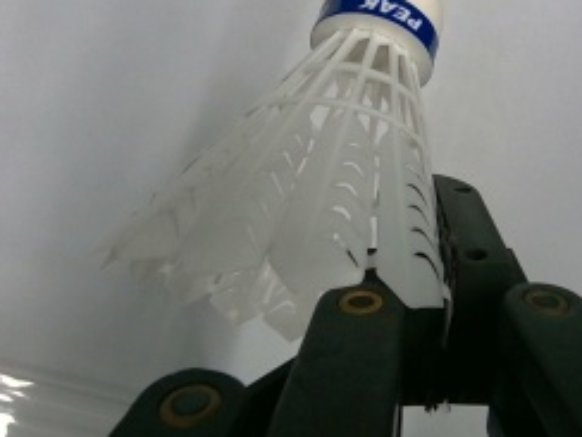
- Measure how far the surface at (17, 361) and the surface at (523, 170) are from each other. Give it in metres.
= 0.223
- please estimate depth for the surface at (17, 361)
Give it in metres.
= 0.223
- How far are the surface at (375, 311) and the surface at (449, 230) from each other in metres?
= 0.027
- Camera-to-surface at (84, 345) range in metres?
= 0.223
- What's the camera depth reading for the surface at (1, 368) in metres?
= 0.223
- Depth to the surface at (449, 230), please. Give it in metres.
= 0.091
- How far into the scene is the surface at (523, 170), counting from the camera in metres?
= 0.219
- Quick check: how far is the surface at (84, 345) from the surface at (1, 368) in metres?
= 0.032
